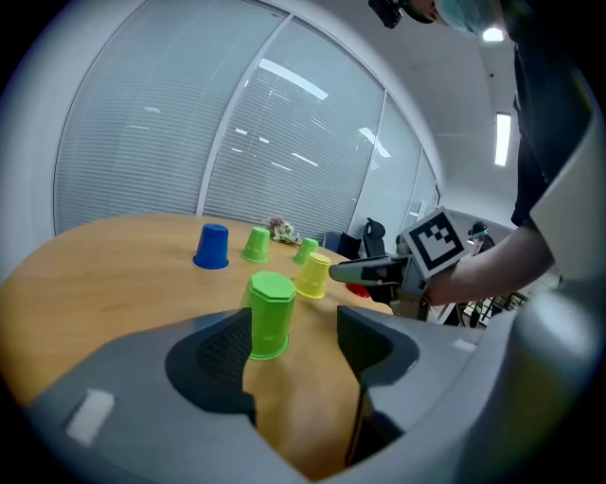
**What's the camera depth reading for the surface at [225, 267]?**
27.2 centimeters or so.

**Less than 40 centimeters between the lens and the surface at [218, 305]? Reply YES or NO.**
YES.

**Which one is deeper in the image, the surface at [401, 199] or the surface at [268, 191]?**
It would be the surface at [401, 199].

